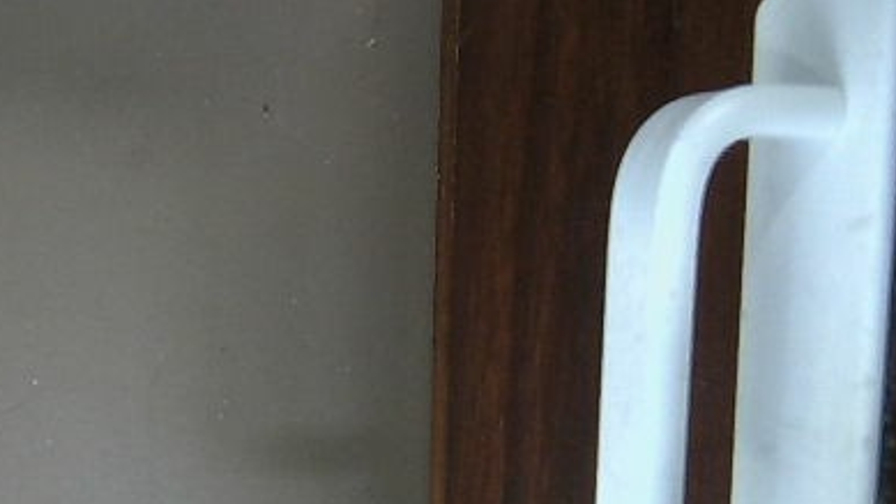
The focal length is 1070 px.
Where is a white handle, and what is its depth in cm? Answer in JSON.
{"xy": [818, 109], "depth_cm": 15.3}
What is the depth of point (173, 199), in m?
0.293
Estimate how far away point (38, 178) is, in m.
0.282
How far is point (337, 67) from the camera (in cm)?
30.3
